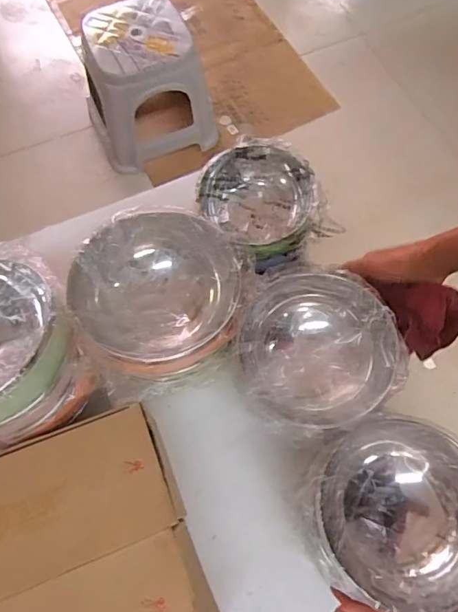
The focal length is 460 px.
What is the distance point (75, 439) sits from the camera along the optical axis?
17.00 inches

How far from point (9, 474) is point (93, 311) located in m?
0.170

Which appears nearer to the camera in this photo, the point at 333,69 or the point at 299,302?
the point at 299,302

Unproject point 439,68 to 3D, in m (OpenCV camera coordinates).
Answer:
(0.645, -0.726, 1.453)

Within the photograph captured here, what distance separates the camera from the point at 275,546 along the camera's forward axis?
20.02 inches

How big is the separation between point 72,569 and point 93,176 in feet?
3.774

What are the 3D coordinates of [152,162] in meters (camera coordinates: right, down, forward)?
(-0.223, -0.411, 1.335)

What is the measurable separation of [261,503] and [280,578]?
3.21 inches

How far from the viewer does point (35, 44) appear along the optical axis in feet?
4.980

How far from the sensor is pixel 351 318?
47.8 cm

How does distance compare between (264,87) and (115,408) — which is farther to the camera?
(264,87)

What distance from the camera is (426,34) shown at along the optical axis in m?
1.541

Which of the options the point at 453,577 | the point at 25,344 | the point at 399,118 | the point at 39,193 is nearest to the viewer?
the point at 453,577

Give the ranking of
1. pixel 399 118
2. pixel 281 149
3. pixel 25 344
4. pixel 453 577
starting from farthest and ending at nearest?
pixel 399 118, pixel 281 149, pixel 25 344, pixel 453 577

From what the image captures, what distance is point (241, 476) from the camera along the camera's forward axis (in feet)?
1.769

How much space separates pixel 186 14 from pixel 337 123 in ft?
2.141

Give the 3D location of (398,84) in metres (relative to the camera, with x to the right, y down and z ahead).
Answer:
(0.526, -0.684, 1.462)

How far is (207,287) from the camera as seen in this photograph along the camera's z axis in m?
0.447

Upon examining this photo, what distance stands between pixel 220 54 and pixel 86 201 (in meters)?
0.694

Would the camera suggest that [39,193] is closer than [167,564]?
No

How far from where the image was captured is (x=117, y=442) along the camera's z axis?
1.433ft

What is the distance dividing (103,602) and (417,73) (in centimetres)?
160.6

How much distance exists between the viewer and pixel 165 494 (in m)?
0.423
